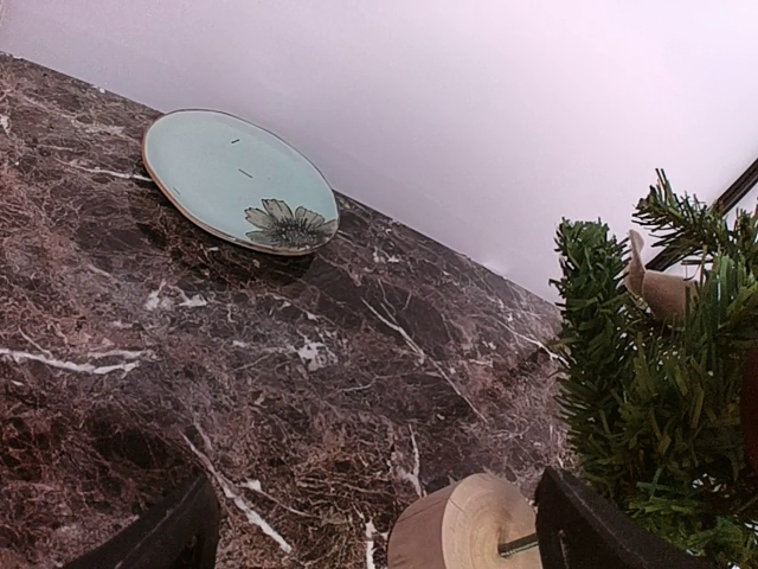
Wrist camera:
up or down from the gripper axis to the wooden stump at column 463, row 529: down
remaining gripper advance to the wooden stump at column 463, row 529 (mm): 64
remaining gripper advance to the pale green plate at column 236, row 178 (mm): 299
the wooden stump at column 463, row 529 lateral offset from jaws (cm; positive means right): +5.2
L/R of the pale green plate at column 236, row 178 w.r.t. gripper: left
